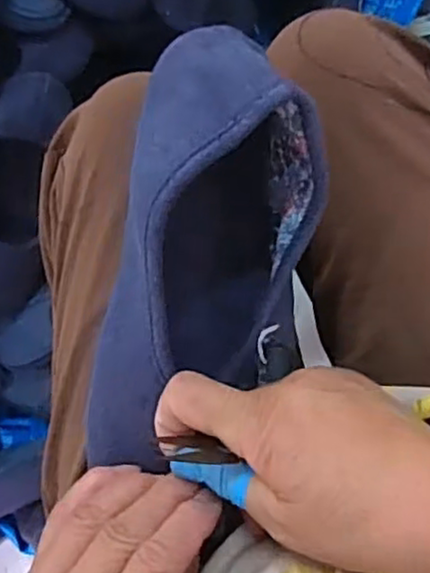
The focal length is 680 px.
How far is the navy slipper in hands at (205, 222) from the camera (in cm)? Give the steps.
Opposite edges: (236, 30), (154, 471)
Physical size ≈ 21.1 cm
Size in the image = √((236 − 154)² + (471 − 30)²) = 449 px
Distance from the camera = focal length × physical size / size in the image = 680 × 21.1 / 449 = 32.0 cm
